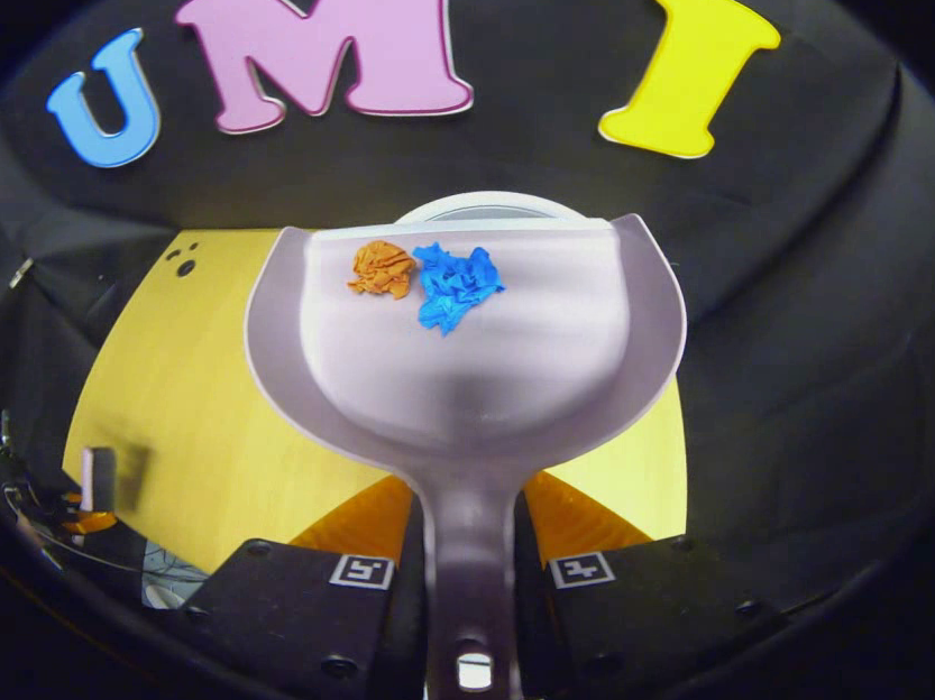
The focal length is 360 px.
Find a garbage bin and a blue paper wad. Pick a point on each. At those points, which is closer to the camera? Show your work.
Garbage bin: at (487, 208), depth ≈ 35.5 cm
Blue paper wad: at (454, 285), depth ≈ 16.9 cm
Compare the depths: 16.9 < 35.5
Answer: blue paper wad
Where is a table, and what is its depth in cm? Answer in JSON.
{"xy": [195, 403], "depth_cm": 41.6}
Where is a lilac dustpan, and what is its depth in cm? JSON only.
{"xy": [465, 380], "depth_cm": 15.5}
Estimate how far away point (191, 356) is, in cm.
46.4
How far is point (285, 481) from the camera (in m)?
0.366
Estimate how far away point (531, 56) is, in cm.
28.5
